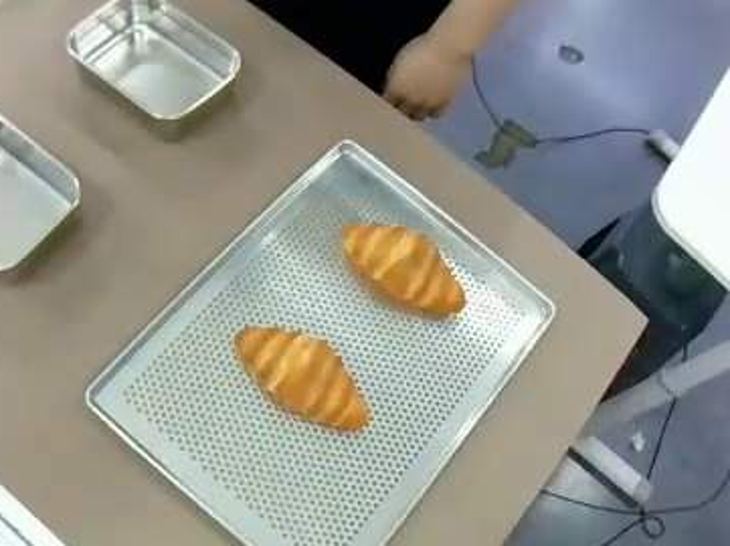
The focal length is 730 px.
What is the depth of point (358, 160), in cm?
79.8
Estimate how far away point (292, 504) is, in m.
0.679
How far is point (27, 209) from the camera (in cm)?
71.5
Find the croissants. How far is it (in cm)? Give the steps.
Position in the image: (298, 379)
Edges: (236, 352), (365, 399)
Size in the image = sqrt((365 - 236)**2 + (399 - 352)**2) = 137 px
True size ~ 13.0 cm
Depth = focal length * true size / size in the image = 730 * 13.0 / 137 = 69.3 cm
